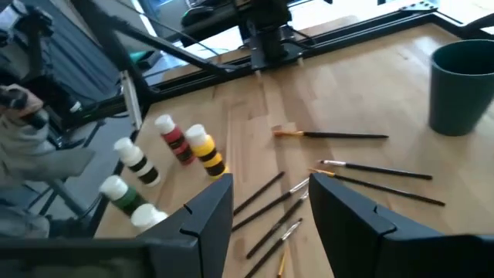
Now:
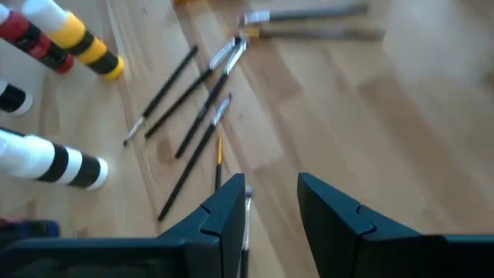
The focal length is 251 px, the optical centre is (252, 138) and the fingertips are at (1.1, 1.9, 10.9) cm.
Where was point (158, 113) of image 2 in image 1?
[243, 215]
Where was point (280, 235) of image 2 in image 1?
out of view
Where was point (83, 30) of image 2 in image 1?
[213, 148]
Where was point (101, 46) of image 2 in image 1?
[218, 158]
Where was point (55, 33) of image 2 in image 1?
[197, 147]
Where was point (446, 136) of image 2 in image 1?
out of view
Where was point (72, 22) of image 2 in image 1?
[209, 143]
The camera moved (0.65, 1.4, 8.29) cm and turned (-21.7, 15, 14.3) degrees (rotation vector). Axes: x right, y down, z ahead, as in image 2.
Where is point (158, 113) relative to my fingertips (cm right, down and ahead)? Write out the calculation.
In image 1: (243, 215)
Lens distortion: small
Corrected for the turn = (243, 215) rotated by (21.7, -15, -14.3) degrees = (185, 127)
Disparity in x = 185 − 158 = 27 px
Pixels from centre = 185 − 252 = -67 px
Depth = (focal length × move right − pixels from centre × move ahead) ÷ disparity = (251 × 0.65 − (-67) × 8.29) ÷ 27 = (163.15 − (-555.43)) ÷ 27 = 718.58 ÷ 27 = 26.6 cm
Right of the camera = (x − centre x) × depth ÷ focal length = (158 − 252) × 26.6 ÷ 251 = -10.0 cm
Down from the camera = (y − centre y) × depth ÷ focal length = (113 − 138) × 26.6 ÷ 251 = -2.6 cm
Offset = (right, down, depth) − fingertips = (-10.0, -2.6, 26.6) − (1.1, 1.9, 10.9) = (-11.1, -4.5, 15.7) cm
Is that point where the fingertips would close? no
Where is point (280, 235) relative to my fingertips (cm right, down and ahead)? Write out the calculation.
In image 1: out of view, so can't triangulate
Depth by eye ≈ 20.7 cm
Right of the camera = (x − centre x) × depth ÷ focal length = (280 − 252) × 20.7 ÷ 251 = 2.3 cm
Down from the camera = (y − centre y) × depth ÷ focal length = (235 − 138) × 20.7 ÷ 251 = 8.0 cm
Offset = (right, down, depth) − fingertips = (2.3, 8.0, 20.7) − (1.1, 1.9, 10.9) = (1.2, 6.1, 9.8) cm
Is that point where the fingertips would close? no
